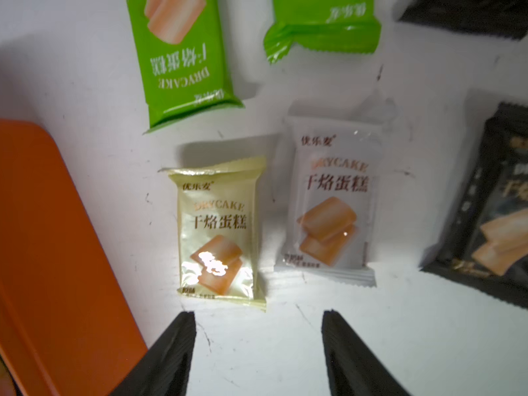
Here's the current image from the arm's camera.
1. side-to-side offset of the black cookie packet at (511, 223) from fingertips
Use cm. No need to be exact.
12cm right or so.
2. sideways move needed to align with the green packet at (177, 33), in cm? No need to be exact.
For the green packet at (177, 33): 4cm left.
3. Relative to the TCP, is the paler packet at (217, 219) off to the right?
No.
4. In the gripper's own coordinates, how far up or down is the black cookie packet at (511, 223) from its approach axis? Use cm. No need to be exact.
Shift 3cm up.
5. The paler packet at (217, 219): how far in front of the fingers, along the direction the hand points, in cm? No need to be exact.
Something like 4cm.
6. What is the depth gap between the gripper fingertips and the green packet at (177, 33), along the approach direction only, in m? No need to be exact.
0.06m.
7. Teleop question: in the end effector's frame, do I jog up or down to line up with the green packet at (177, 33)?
Shift up.
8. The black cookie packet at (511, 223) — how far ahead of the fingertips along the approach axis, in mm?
Approximately 25mm.
